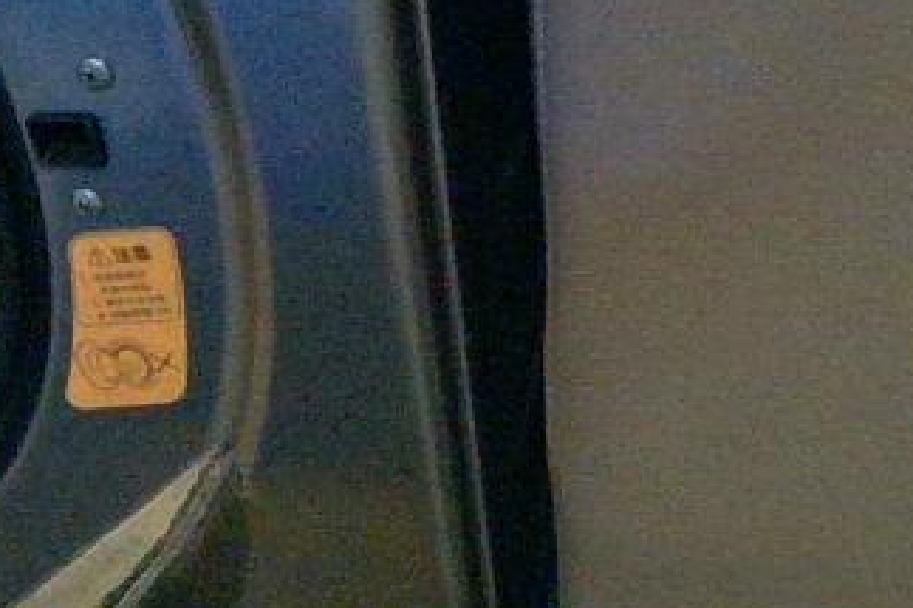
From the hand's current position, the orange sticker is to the left.
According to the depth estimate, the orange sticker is 12.4 inches from the camera.
